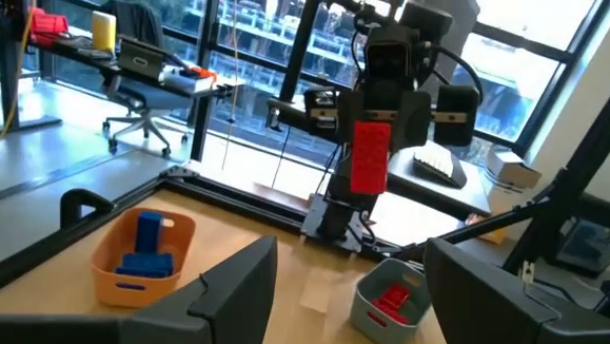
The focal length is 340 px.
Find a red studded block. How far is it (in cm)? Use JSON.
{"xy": [368, 156], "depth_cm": 30.5}
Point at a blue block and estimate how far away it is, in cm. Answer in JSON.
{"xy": [148, 235], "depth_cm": 50.4}
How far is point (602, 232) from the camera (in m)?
2.879
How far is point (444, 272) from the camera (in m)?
0.091
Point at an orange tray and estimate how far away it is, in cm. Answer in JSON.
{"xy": [122, 290], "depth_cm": 40.7}
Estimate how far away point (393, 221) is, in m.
0.909
